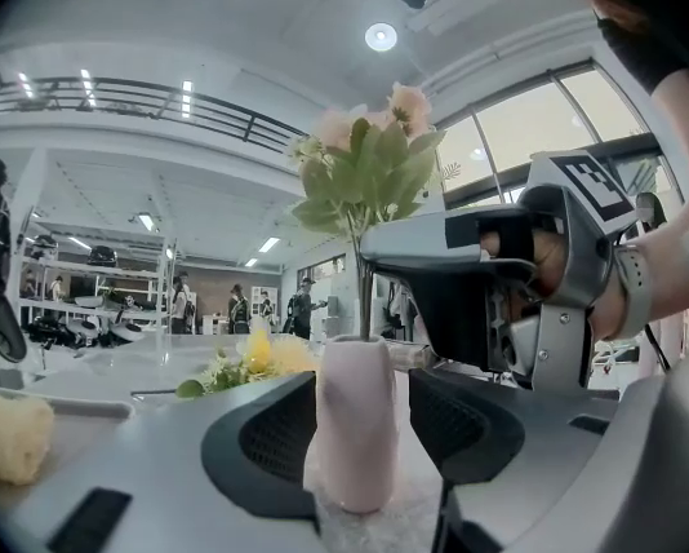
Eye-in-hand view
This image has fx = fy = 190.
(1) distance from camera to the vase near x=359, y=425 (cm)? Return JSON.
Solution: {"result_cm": 9}
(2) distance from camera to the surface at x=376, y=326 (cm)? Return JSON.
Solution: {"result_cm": 298}
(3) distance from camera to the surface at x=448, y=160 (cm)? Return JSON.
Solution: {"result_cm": 285}
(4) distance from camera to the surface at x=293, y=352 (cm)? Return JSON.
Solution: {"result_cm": 24}
